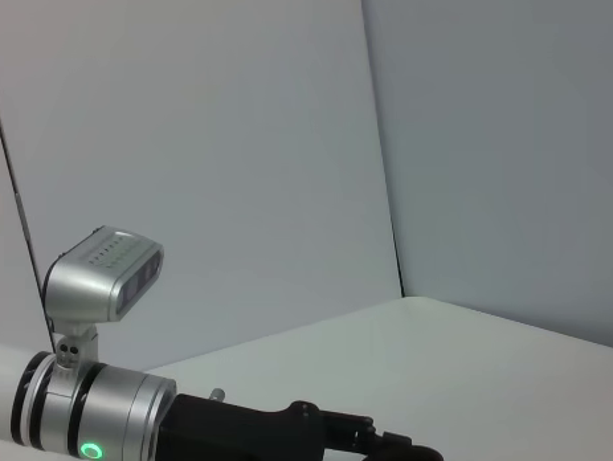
Question: Which has the lower depth value, the spot at <105, 265> or the spot at <587, 357>?
Answer: The spot at <105, 265> is nearer.

Question: Can you tell how far the spot at <466, 28> is from the camera?
Answer: I'd say 30.3 inches.

Question: Checking: how far is the spot at <466, 28> from the spot at <159, 164>?
Answer: 13.0 inches

Question: Guess how far the spot at <159, 164> is from the lens.
Answer: Maybe 32.4 inches.

Question: How far do you reckon the spot at <555, 220> is from the spot at <105, 265>?
Answer: Roughly 17.5 inches.

Question: How far does the camera sit from the spot at <555, 220>?
Answer: 28.6 inches or so.

Question: From where this photo was taken, how far away is the spot at <262, 70>?
Answer: Somewhere near 33.9 inches.

